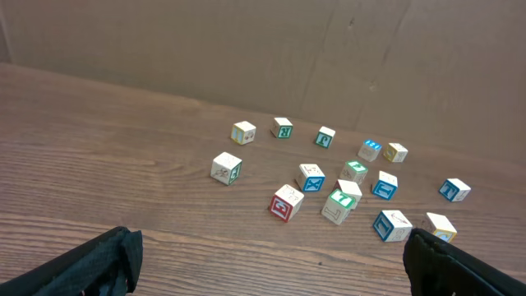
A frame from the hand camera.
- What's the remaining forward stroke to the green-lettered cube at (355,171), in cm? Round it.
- Still 30 cm.
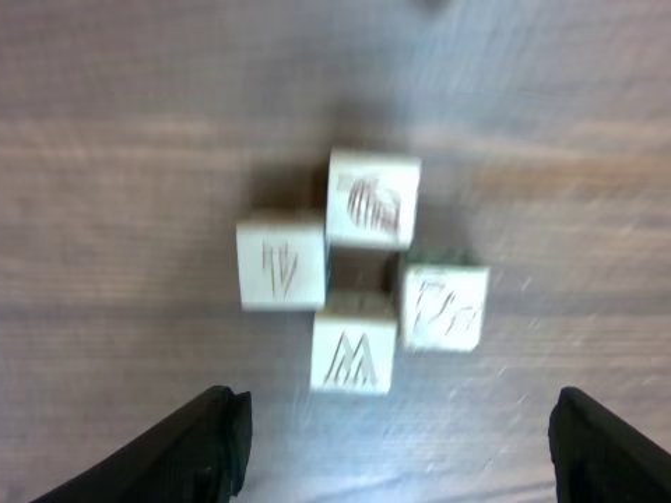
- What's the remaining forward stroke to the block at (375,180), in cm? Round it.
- Still 7 cm.
